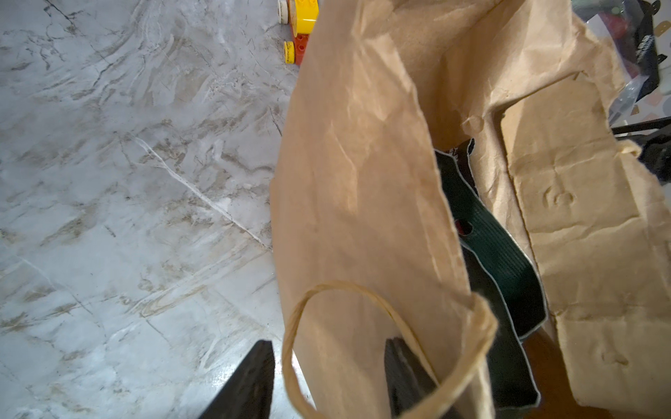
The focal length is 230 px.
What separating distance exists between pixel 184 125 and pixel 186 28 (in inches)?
5.42

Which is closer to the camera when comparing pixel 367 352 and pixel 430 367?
pixel 430 367

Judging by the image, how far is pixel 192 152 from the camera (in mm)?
315

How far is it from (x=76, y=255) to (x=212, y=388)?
0.709 feet

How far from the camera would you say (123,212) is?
0.944 ft

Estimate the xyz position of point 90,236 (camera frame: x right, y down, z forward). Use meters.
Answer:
(-0.285, 0.020, 0.276)

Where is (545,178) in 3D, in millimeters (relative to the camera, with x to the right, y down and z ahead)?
(135, -23, 147)

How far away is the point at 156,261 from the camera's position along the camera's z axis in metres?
0.290

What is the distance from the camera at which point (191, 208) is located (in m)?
0.306

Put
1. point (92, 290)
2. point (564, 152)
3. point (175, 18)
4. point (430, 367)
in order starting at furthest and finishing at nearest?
1. point (175, 18)
2. point (92, 290)
3. point (564, 152)
4. point (430, 367)

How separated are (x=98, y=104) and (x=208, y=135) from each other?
13.0cm

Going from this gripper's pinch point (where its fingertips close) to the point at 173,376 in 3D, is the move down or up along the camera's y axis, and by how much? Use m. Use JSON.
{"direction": "down", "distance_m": 0.127}

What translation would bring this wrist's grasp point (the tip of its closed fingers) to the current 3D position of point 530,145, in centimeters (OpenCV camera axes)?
(12.8, -9.4, 5.5)

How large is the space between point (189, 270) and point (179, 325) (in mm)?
62

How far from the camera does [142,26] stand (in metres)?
0.318

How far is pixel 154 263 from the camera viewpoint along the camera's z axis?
0.948ft

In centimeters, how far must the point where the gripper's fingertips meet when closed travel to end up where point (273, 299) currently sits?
24.1

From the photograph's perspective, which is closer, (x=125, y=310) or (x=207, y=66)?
(x=125, y=310)

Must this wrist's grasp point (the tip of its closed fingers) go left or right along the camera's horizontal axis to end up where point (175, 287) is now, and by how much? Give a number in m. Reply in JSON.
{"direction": "left", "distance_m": 0.194}

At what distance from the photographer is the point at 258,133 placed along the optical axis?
0.340 metres

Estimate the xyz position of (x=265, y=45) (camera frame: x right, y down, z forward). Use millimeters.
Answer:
(-102, -247, 359)

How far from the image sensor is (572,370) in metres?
0.131

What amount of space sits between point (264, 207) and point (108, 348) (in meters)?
0.230

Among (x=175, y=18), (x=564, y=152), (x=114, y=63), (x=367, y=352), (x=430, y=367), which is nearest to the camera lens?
(x=430, y=367)

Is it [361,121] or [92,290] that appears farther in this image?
[92,290]

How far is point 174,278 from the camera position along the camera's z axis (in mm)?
292

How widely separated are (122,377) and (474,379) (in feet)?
1.211
